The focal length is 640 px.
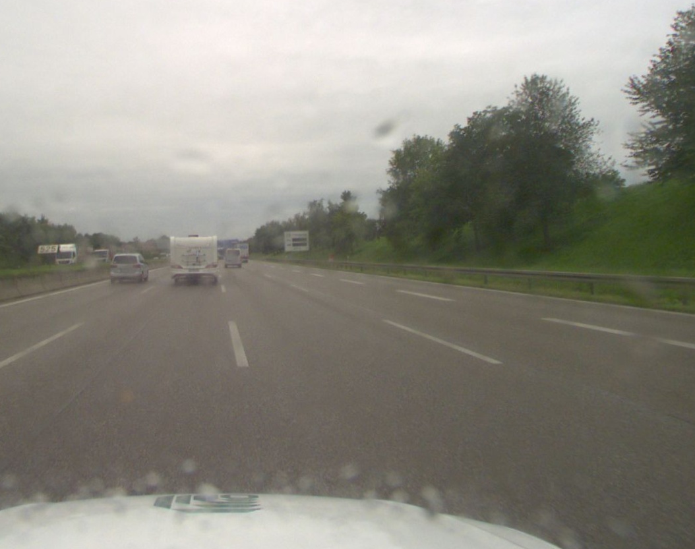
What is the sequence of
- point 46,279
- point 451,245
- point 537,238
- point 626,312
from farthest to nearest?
point 451,245
point 537,238
point 46,279
point 626,312

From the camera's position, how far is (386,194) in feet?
241

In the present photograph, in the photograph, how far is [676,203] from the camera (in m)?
43.9

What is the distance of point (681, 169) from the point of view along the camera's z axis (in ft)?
124

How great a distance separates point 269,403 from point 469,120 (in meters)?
55.5

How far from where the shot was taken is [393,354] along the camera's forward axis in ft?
32.6

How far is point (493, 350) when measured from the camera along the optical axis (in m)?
10.5

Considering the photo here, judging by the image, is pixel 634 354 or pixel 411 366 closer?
pixel 411 366

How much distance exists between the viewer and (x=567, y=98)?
163 feet

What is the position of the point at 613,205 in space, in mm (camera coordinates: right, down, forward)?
(18645, -5153, 53068)

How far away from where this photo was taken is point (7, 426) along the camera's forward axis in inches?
207

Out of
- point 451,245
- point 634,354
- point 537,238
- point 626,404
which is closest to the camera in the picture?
point 626,404

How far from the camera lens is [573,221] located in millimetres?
55849

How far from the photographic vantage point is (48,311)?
16.6 m

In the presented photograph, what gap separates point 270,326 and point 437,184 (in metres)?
53.0

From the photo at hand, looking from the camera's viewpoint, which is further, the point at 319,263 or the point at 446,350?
the point at 319,263

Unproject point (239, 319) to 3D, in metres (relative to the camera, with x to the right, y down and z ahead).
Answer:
(-2.59, 1.04, 14.75)

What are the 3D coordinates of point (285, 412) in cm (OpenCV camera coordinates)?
(-65, 131, 626)

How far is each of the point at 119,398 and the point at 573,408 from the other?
14.9ft

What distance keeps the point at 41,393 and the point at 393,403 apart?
3.78m

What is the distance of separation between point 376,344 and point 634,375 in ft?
12.1

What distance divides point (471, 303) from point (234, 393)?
13972 millimetres

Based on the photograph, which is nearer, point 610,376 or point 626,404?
point 626,404
